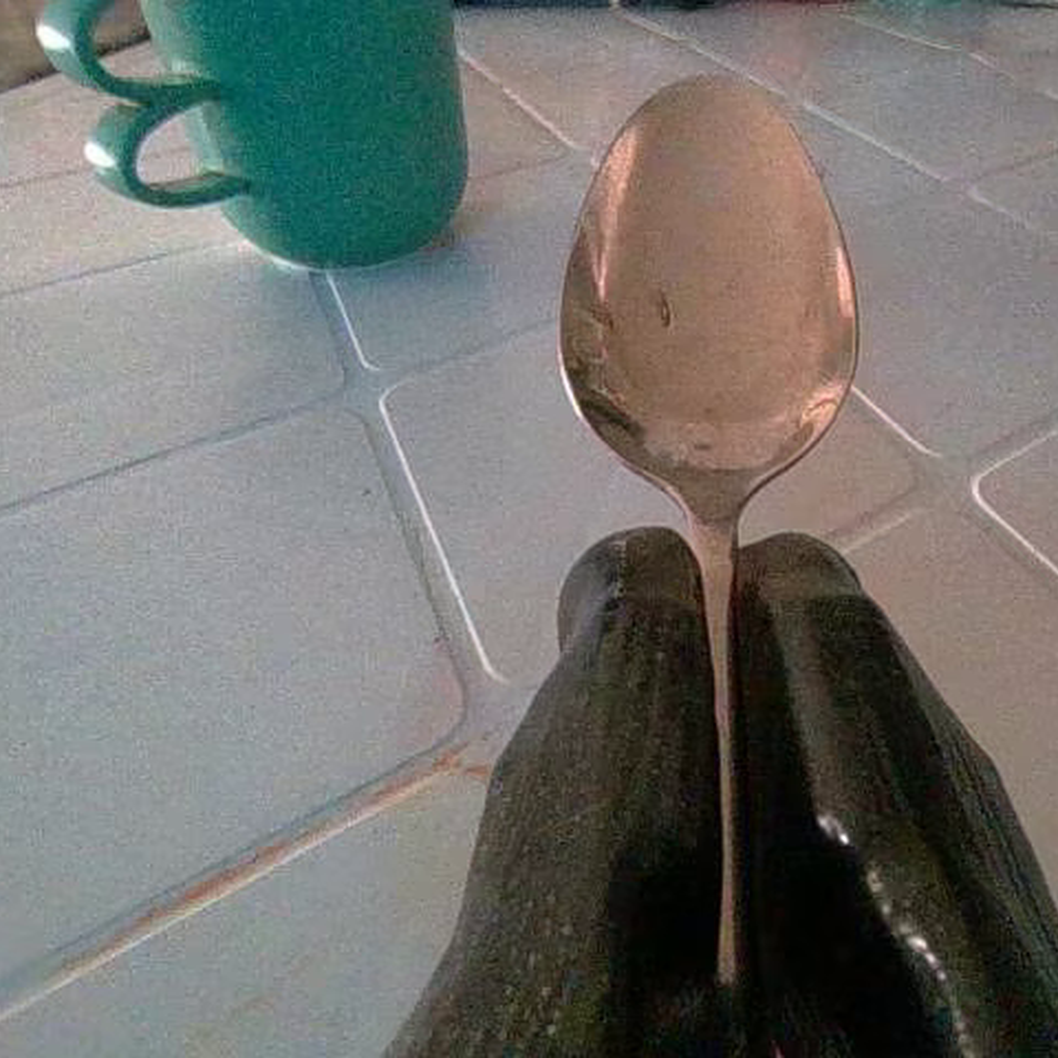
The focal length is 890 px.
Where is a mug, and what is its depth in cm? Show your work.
Location: (300, 115)
Endpoints: (89, 135), (463, 135)
Apparent size = 463 − 89 = 374 px
Real size ≈ 9.3 cm
Depth = focal length × real size / apparent size = 890 × 9.3 / 374 = 22.1 cm
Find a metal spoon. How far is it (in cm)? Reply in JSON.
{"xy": [706, 298], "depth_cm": 12.2}
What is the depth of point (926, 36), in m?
0.41
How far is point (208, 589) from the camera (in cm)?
15.5
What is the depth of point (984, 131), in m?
0.32
